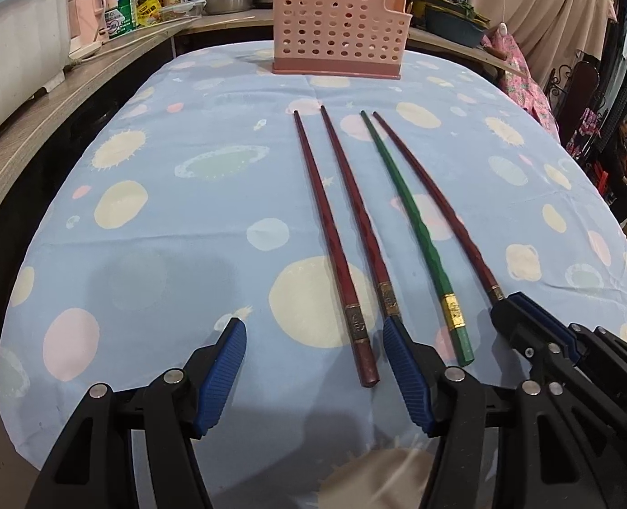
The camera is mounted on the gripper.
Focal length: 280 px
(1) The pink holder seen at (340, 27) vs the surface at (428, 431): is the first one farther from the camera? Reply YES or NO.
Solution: YES
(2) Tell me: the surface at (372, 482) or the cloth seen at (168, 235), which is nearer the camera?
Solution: the surface at (372, 482)
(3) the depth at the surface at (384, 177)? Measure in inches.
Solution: About 7.7in from the camera.
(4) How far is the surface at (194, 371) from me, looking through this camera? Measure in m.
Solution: It's roughly 0.079m from the lens.
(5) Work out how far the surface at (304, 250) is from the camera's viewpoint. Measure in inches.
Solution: 6.1in, roughly.
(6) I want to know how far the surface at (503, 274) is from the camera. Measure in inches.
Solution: That's 6.0in.
